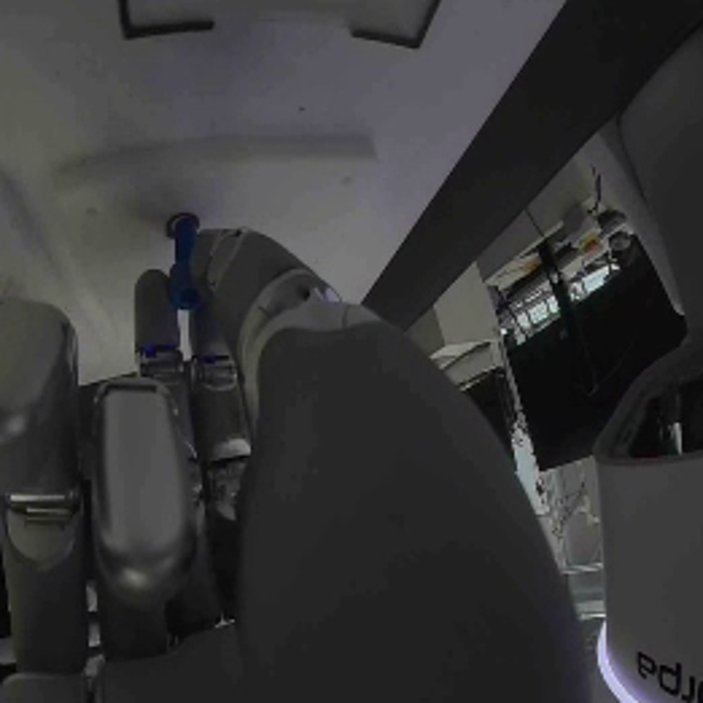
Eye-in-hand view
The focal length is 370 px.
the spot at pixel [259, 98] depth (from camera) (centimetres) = 9.8
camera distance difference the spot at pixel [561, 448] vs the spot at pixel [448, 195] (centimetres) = 85.1
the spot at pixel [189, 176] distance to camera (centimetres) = 10.5
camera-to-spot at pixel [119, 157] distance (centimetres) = 9.0
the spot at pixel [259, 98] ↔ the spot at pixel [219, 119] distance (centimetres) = 1.3
